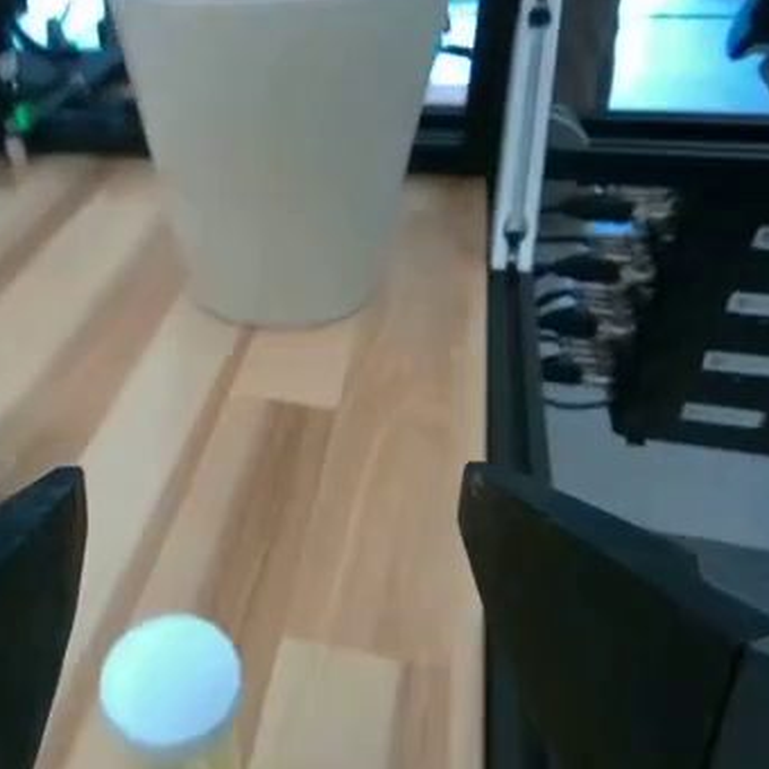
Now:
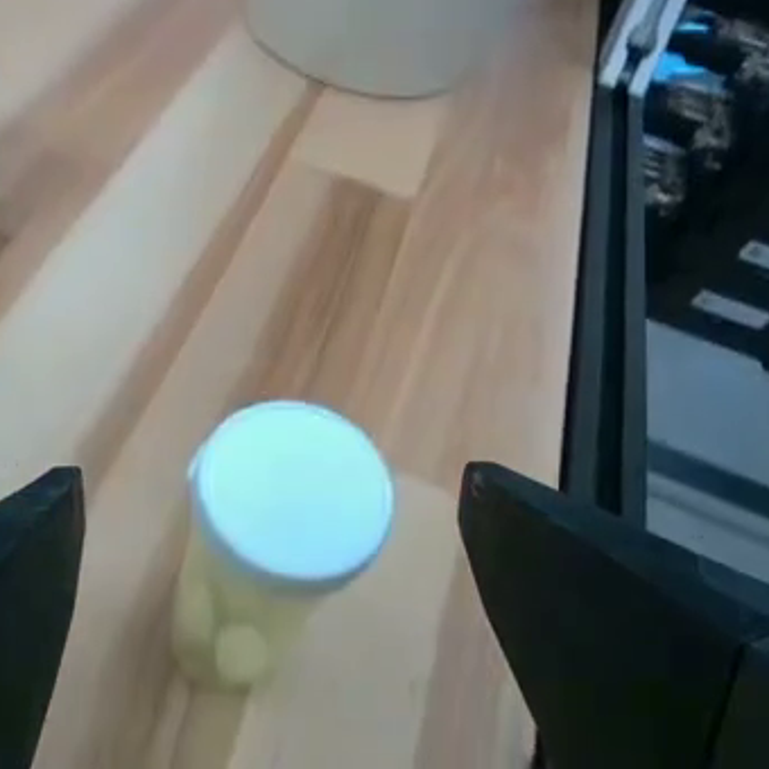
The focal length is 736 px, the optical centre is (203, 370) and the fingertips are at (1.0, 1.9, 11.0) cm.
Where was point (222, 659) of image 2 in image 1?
out of view
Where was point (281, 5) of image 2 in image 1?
[214, 274]
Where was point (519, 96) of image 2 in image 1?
[420, 297]
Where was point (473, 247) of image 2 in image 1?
[392, 436]
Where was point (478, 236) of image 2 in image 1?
[395, 425]
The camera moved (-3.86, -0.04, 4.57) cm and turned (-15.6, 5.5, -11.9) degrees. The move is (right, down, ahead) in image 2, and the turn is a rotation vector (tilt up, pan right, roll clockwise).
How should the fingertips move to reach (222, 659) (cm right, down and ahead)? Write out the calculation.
Match in image 1: out of view, so can't triangulate
Depth ≈ 12.4 cm
Right of the camera = (x - centre x) · depth / focal length = (222 - 203) · 12.4 / 736 = 0.3 cm
Down from the camera = (y - centre y) · depth / focal length = (659 - 370) · 12.4 / 736 = 4.9 cm
From the fingertips = (right, down, depth) - fingertips = (0.3, 4.9, 12.4) - (1.0, 1.9, 11.0) = (-0.7, 3.0, 1.4) cm
Would the fingertips close on that exact spot? no
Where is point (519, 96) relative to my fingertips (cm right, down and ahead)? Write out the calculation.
Match in image 1: (420, 297)
Lens distortion: small
Corrected for the turn = (420, 297) rotated by (15.6, -5.5, 11.9) degrees = (387, 132)
Shift in x = 387 - 519 = -132 px
Pixels from centre = 387 - 203 = 184 px
Depth = (focal length · move right - pixels from centre · move ahead) / shift = (736 · (-3.86) - 184 · 4.57) / (-132) = (-2840.96 - 840.88) / (-132) = -3681.84 / (-132) = 27.9 cm
Right of the camera ≈ 12.1 cm
Down from the camera ≈ -10.5 cm
From the fingertips = (right, down, depth) - fingertips = (12.1, -10.5, 27.9) - (1.0, 1.9, 11.0) = (11.1, -12.4, 16.9) cm
Would the fingertips close on that exact spot? no
